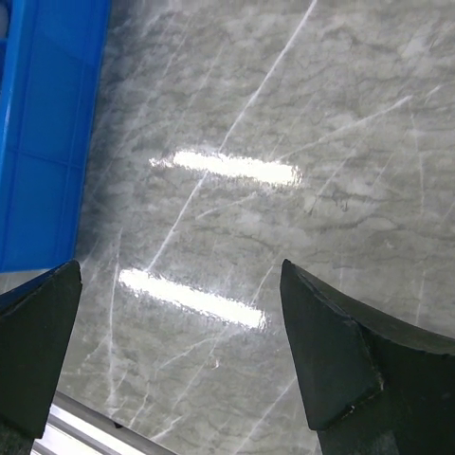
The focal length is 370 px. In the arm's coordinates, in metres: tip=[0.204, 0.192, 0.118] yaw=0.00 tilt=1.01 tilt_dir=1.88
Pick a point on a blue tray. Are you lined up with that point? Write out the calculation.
Blue tray: pixel (54, 46)
Going straight down, the gripper lands at: (257, 263)
Error right in the picture ≈ -0.125 m
Error up in the picture ≈ 0.149 m
Picture right, in the arm's axes = (cos(yaw), sin(yaw)) = (cos(0.00), sin(0.00)) = (1.000, 0.000)
Picture up, in the arm's axes = (-sin(yaw), cos(yaw)) = (0.000, 1.000)
Move = error right · picture right + error up · picture up = -0.125 · (1.000, 0.000) + 0.149 · (0.000, 1.000) = (-0.125, 0.149) m
New position = tip + move = (0.204, 0.192) + (-0.125, 0.149) = (0.079, 0.341) m
Distance to move = √((-0.125)² + 0.149²) = 0.194 m
Lined up (within 0.02 m)? 0.194 ≥ 0.02, so no
